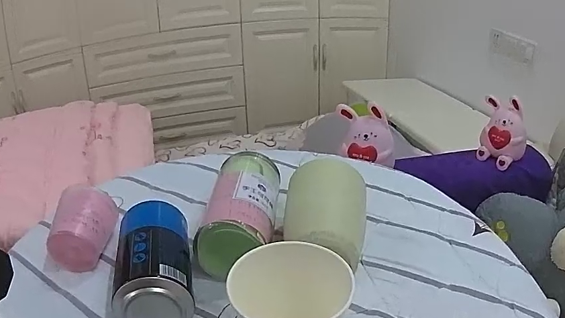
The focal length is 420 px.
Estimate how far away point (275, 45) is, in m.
1.939
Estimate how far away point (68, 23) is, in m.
1.568
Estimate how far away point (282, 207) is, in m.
0.442
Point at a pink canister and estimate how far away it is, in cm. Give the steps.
Position in the image: (241, 208)
Edges: (207, 204), (274, 230)
Span in the image = sqrt((274 - 207)^2 + (230 - 204)^2) = 72 px
Real span ≈ 6.3 cm
Depth = focal length * real span / span in the image = 420 * 6.3 / 72 = 36.8 cm
